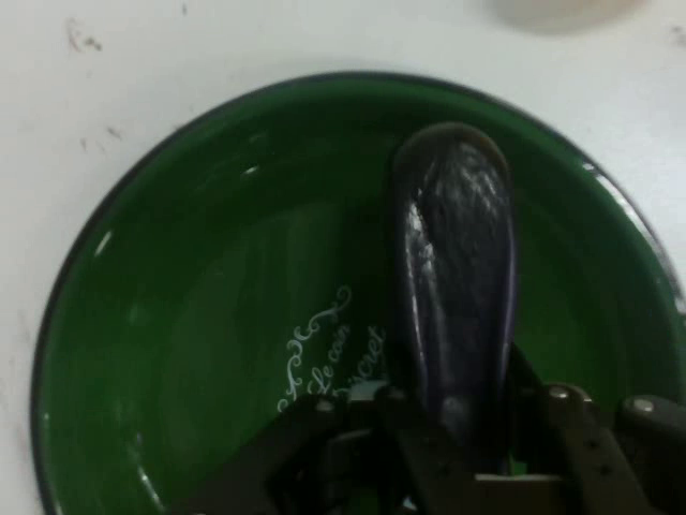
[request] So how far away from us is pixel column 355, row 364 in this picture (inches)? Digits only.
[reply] 9.6
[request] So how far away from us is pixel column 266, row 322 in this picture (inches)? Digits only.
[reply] 9.8
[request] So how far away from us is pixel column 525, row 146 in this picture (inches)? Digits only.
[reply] 8.9
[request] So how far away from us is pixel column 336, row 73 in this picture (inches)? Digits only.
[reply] 9.3
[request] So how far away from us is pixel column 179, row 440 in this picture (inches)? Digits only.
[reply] 9.7
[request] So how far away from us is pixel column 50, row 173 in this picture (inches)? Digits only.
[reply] 10.4
